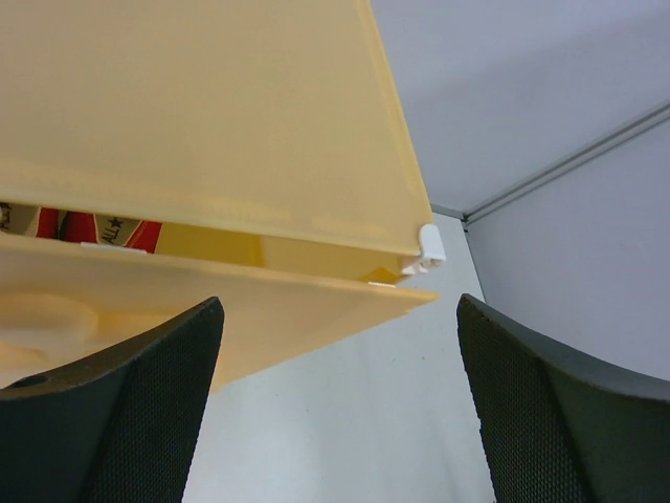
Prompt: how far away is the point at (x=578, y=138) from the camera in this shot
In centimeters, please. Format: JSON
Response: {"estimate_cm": 82.0}

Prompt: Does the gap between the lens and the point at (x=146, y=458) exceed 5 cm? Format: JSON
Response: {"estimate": true}

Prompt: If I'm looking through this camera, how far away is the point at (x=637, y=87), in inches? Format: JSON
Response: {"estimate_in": 27.5}

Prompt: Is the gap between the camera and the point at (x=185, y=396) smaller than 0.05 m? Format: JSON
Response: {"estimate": false}

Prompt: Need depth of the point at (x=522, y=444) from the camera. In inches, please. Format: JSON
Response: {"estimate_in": 3.7}

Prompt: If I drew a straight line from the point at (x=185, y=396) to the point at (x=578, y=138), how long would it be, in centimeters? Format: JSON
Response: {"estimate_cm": 91.8}

